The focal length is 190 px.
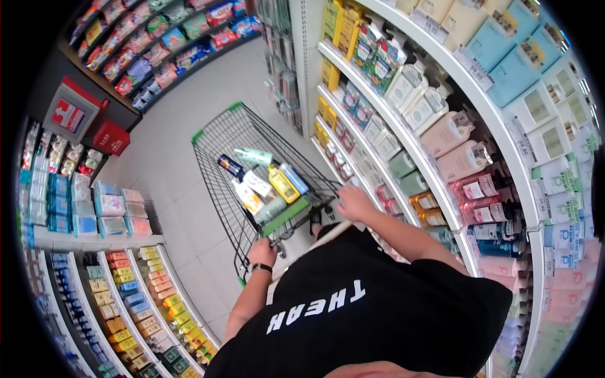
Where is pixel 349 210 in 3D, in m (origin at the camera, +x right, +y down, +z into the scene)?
(0.123, 0.057, 0.611)

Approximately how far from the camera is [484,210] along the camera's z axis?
377 mm

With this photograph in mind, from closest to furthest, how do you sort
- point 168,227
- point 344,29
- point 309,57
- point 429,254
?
point 429,254 → point 344,29 → point 309,57 → point 168,227

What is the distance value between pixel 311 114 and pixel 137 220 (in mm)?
1765

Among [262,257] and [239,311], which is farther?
[262,257]

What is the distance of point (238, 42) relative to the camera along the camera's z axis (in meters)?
1.775

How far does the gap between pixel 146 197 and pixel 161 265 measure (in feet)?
2.882

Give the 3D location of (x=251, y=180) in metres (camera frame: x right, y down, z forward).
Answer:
(-0.361, -0.078, 1.112)

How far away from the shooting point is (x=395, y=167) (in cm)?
76.7

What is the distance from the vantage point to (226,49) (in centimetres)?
178.8

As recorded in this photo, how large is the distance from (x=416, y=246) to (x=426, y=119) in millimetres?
347

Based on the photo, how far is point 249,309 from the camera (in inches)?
15.98

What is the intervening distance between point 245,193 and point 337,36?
934mm

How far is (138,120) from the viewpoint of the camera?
1.646m

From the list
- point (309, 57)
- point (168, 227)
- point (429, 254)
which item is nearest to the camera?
point (429, 254)

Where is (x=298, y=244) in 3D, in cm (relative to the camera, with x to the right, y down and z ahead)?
(-10.2, 39.3, 145.6)

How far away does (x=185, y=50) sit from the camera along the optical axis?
5.011 ft

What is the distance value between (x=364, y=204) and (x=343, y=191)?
92 millimetres

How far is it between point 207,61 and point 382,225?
2630 mm

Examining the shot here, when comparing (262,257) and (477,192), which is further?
(262,257)

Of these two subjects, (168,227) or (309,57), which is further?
(168,227)

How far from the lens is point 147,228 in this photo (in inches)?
50.54

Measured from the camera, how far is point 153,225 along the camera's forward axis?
137.2 cm
